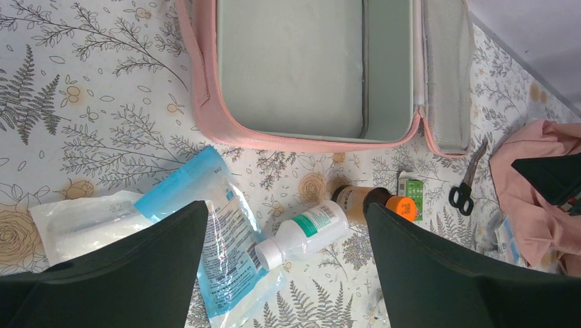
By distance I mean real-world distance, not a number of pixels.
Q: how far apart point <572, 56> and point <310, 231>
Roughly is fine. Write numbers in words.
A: Sixty-seven centimetres.
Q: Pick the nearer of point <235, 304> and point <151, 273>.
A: Point <151, 273>.
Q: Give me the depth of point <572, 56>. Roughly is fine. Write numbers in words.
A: Sixty centimetres.
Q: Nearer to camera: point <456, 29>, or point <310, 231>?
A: Point <310, 231>.
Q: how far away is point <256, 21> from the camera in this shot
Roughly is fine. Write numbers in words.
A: Thirty-three centimetres.
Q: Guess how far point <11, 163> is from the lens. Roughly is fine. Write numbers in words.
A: Twenty-three centimetres.
